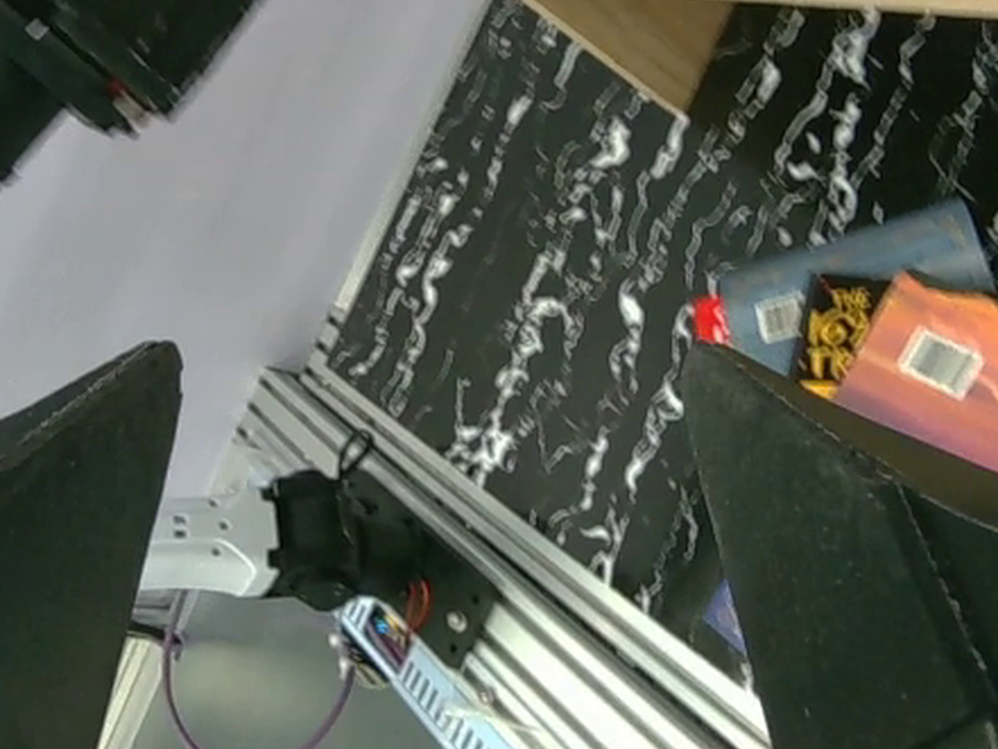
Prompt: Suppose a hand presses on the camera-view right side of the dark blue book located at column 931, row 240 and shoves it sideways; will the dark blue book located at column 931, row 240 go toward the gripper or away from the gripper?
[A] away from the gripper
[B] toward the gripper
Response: [B]

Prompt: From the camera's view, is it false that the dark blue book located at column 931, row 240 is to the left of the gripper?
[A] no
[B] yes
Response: [B]

